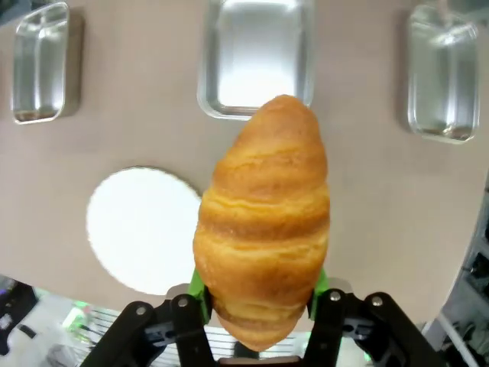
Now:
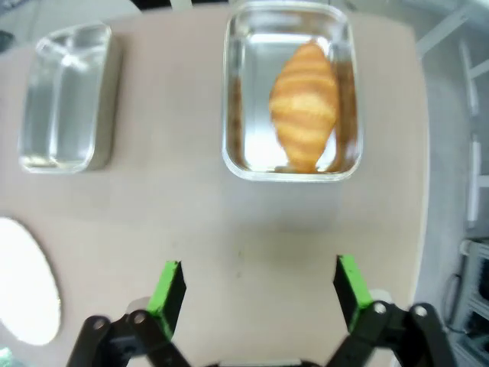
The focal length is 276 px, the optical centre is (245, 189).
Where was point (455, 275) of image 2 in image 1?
hidden
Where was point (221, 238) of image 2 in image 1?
[379, 176]
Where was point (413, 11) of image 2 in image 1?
out of view
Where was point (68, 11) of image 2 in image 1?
out of view
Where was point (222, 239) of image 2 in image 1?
[380, 176]
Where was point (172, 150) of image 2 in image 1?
[349, 105]
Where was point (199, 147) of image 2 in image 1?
[370, 106]
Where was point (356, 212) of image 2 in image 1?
[457, 162]
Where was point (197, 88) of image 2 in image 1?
[367, 57]
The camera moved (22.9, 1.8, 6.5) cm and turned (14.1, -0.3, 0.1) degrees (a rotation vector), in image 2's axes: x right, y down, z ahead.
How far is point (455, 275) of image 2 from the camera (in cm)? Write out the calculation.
In image 1: hidden, so can't triangulate
Depth ~ 110.4 cm
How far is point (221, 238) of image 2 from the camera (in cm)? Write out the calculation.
In image 1: (379, 176)
Lens distortion: too large to triangulate
Depth ~ 30.4 cm
